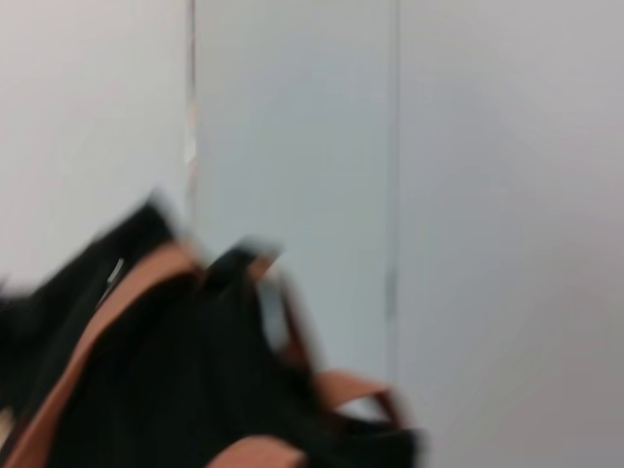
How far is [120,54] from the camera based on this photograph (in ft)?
2.758

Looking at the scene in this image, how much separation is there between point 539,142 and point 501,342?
0.175 meters

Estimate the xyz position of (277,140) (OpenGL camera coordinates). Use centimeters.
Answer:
(-5.2, 12.0, -74.7)

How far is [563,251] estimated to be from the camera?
484 mm

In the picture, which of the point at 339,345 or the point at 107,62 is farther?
the point at 107,62

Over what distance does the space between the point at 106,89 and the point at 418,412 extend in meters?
0.599

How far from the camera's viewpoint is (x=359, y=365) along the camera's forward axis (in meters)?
0.640

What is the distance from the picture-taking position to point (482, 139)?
1.768 feet

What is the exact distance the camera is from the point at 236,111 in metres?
0.811

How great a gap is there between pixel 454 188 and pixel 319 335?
242mm

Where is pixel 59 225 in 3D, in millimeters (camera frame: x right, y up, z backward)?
(-346, 13, -797)

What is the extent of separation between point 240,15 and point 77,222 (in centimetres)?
35.9

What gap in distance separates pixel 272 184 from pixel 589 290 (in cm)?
40.7

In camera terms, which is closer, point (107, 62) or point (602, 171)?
point (602, 171)

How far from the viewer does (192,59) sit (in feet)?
2.931

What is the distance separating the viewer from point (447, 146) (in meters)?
0.565

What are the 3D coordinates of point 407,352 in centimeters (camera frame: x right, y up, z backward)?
(8.9, -11.8, -59.5)

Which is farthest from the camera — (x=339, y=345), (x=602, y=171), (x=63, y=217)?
(x=63, y=217)

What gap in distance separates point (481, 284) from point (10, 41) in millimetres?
644

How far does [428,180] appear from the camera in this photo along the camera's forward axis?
1.905 ft

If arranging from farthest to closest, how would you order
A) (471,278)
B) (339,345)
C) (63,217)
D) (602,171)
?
(63,217) → (339,345) → (471,278) → (602,171)

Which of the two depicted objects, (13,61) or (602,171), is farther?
(13,61)

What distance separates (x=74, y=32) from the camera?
0.800 meters
